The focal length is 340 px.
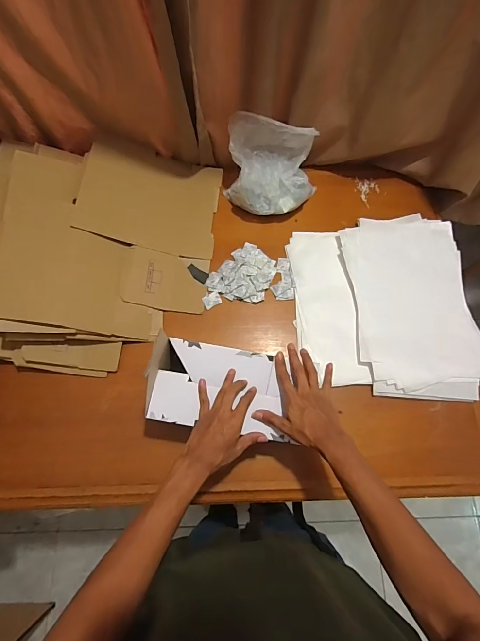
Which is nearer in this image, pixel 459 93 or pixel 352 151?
pixel 459 93

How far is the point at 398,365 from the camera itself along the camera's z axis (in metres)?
0.715

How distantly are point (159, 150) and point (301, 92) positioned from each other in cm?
36.0

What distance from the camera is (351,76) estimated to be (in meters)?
0.653

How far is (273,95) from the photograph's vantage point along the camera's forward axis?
695 mm

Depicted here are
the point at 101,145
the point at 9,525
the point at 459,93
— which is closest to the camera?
the point at 459,93

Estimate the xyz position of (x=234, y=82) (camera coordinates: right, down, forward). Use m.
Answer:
(-0.010, -0.489, 0.699)

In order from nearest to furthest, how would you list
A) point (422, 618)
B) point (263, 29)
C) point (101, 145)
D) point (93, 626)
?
point (93, 626), point (422, 618), point (263, 29), point (101, 145)

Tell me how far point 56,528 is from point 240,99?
1556 millimetres

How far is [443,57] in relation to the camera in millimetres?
602

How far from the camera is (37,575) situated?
4.231 feet

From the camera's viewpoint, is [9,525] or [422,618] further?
[9,525]

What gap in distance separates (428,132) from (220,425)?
30.25 inches

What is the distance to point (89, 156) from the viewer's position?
2.548ft

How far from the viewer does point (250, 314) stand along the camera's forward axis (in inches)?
30.31

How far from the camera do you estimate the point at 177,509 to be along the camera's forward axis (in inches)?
17.80

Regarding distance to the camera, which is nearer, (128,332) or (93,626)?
(93,626)

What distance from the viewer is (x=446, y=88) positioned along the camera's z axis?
665 mm

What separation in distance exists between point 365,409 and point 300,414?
10.51 inches

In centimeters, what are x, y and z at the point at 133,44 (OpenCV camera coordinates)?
(-18.2, -47.2, 58.3)

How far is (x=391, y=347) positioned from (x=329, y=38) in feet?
1.932

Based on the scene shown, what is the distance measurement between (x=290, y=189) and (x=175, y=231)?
0.290m

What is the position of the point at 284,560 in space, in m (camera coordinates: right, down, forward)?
(0.049, 0.265, 0.375)
